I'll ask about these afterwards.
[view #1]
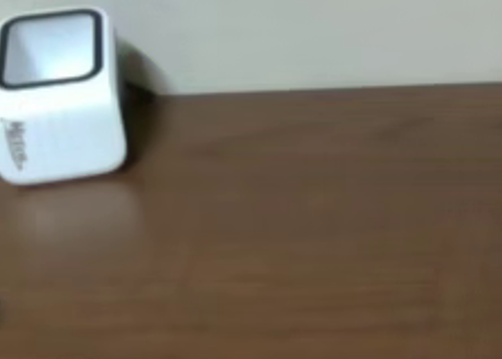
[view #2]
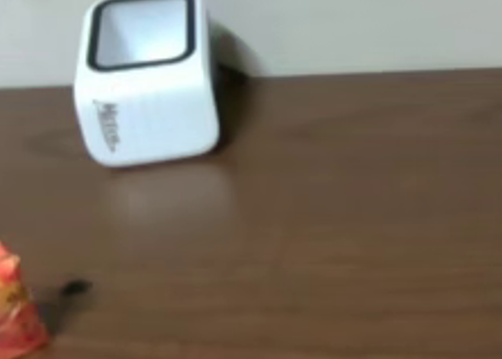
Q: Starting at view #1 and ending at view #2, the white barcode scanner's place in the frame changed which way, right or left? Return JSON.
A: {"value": "right"}
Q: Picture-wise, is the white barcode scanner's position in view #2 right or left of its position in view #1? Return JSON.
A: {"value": "right"}
